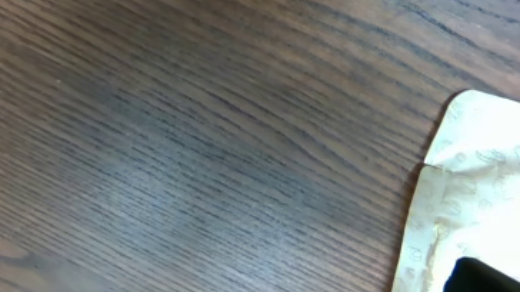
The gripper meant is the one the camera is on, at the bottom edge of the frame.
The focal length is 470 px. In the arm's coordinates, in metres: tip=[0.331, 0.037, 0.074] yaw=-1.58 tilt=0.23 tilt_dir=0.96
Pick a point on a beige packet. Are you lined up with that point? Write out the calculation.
Beige packet: at (480, 191)
Going straight down, the gripper lands at: (237, 143)
Offset right in the picture ≈ 0.081 m
Offset up in the picture ≈ -0.007 m
Picture right, in the arm's axes = (cos(yaw), sin(yaw)) = (cos(-1.58), sin(-1.58)) = (-0.009, -1.000)
Picture up, in the arm's axes = (-sin(yaw), cos(yaw)) = (1.000, -0.009)
Move = offset right * picture right + offset up * picture up = 0.081 * (-0.009, -1.000) + (-0.007) * (1.000, -0.009) = (-0.008, -0.081) m
New position = tip + move = (0.331, 0.037) + (-0.008, -0.081) = (0.323, -0.044) m
Distance to move = sqrt((-0.008)^2 + (-0.081)^2) = 0.081 m
Lined up (within 0.02 m)? 0.081 >= 0.02, so no
